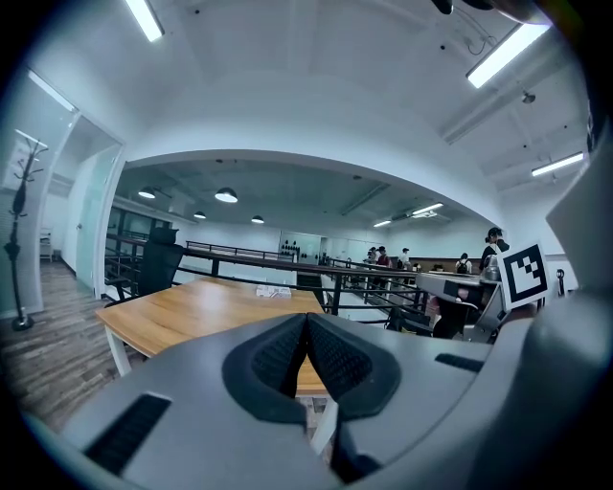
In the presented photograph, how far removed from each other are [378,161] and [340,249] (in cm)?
551.5

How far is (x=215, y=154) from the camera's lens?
5.071 feet

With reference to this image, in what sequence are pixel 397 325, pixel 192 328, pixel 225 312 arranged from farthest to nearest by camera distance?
pixel 397 325
pixel 225 312
pixel 192 328

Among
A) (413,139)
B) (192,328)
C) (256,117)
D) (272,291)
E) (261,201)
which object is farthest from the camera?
(261,201)

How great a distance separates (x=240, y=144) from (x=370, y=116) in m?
1.99

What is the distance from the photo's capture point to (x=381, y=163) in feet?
5.58

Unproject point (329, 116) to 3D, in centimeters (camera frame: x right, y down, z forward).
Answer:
(30.4, -183.4, 166.5)

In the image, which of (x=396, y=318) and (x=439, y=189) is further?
(x=439, y=189)

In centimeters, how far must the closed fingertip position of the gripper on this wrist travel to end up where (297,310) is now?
82.0

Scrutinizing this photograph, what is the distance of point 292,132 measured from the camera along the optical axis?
158.6 centimetres

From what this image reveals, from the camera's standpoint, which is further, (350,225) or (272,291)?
(350,225)

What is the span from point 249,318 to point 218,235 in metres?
6.93

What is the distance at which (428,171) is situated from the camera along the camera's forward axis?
5.935ft

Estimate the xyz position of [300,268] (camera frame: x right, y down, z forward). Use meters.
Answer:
(-0.079, 0.258, 1.506)

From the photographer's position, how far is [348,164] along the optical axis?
1.66 metres

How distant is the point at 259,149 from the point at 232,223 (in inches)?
224.34

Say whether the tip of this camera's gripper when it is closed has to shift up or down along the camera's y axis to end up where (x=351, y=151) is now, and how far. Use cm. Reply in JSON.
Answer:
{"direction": "up", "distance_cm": 125.9}

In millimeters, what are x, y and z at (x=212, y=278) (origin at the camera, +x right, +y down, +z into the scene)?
(-912, 335, 1218)

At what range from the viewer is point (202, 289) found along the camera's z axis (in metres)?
0.90

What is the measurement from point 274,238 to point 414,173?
585.7 cm

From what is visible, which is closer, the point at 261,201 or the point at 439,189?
the point at 439,189

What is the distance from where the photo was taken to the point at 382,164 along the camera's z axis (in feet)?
5.58

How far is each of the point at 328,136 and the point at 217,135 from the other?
4.815 feet

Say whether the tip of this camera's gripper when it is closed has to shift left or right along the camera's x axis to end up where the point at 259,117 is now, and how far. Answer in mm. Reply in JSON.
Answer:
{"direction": "left", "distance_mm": 676}

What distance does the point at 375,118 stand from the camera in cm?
174.4

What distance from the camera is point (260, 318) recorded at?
68.1cm

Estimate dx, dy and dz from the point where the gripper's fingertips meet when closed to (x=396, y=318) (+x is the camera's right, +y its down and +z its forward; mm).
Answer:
(967, 770, 1244)
